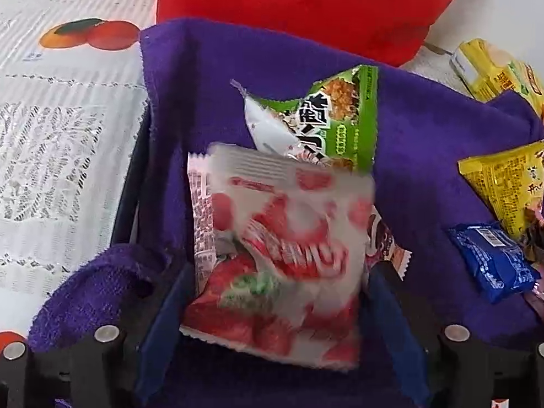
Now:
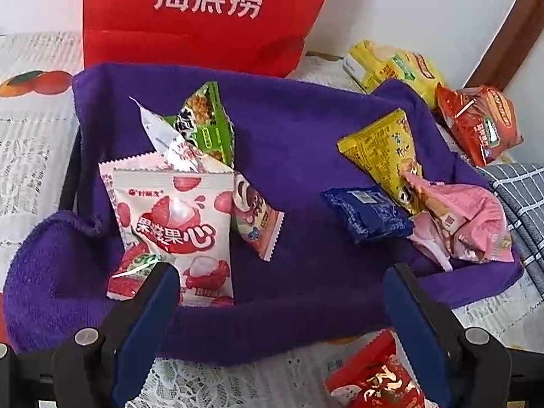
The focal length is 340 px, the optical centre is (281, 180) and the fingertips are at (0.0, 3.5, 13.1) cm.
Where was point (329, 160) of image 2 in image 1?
[449, 183]
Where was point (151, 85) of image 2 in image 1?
[251, 56]
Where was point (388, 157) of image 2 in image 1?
[518, 192]
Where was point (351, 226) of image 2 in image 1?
[483, 277]
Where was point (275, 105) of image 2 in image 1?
[395, 103]
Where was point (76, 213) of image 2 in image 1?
[136, 239]
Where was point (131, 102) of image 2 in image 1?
[227, 81]
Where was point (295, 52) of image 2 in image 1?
[417, 40]
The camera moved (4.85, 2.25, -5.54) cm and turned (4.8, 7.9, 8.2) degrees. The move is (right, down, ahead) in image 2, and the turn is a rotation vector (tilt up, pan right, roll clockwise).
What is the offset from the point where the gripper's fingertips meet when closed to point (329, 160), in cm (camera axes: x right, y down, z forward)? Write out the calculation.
Same point in image 1: (449, 183)
Lens distortion: too large to triangulate
Depth by eye ≈ 29.1 cm
Right of the camera = (x − centre x) × depth ÷ focal length = (329 − 281) × 29.1 ÷ 340 = 4.1 cm
Down from the camera = (y − centre y) × depth ÷ focal length = (160 − 180) × 29.1 ÷ 340 = -1.7 cm
Offset = (right, down, depth) − fingertips = (4.1, -1.7, 29.1) − (0.0, 3.5, 13.1) = (4.1, -5.2, 16.0) cm
Between the fingers? no
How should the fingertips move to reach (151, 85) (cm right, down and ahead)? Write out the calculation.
Same point in image 1: (251, 56)
Lens distortion: too large to triangulate
Depth by eye ≈ 25.4 cm
Right of the camera ≈ -10.5 cm
Down from the camera ≈ -7.7 cm
Offset = (right, down, depth) − fingertips = (-10.5, -7.7, 25.4) − (0.0, 3.5, 13.1) = (-10.5, -11.2, 12.3) cm
Between the fingers? no
